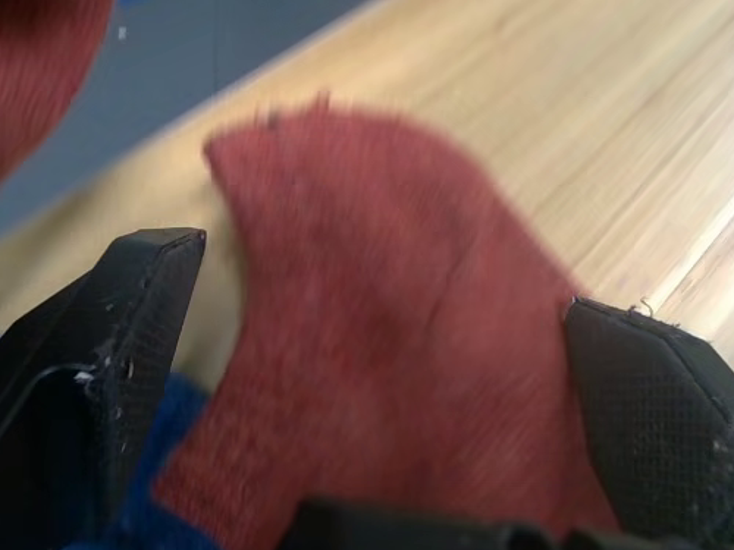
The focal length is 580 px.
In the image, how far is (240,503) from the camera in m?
0.08

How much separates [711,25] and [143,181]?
0.16 metres

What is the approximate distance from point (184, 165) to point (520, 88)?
89 millimetres

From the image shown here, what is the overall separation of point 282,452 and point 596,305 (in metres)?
0.06

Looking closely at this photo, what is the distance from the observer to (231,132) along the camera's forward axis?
0.12 m

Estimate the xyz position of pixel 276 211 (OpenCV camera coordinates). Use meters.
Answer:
(-0.017, -0.012, 0.108)

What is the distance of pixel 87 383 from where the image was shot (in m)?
0.06

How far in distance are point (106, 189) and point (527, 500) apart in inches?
4.09

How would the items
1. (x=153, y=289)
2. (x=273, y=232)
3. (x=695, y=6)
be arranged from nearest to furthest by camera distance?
(x=153, y=289)
(x=273, y=232)
(x=695, y=6)

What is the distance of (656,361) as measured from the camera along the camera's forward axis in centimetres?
8.0

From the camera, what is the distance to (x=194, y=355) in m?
0.10

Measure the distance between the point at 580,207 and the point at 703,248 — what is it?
3.0 centimetres

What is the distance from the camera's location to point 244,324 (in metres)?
0.10

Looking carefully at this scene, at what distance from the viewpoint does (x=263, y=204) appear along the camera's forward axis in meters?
0.11

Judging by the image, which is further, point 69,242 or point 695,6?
point 695,6

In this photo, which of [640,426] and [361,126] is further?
[361,126]

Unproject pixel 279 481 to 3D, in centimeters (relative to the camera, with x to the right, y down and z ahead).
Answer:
(-1.3, 3.0, 8.4)

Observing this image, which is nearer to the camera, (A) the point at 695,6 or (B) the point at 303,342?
(B) the point at 303,342

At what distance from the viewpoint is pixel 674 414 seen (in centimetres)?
7.6

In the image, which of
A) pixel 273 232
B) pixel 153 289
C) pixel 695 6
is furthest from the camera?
pixel 695 6

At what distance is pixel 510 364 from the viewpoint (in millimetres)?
101

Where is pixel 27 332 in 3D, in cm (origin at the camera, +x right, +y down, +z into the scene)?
(-3.9, 0.7, 6.4)

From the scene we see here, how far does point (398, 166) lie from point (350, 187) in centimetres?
1.5
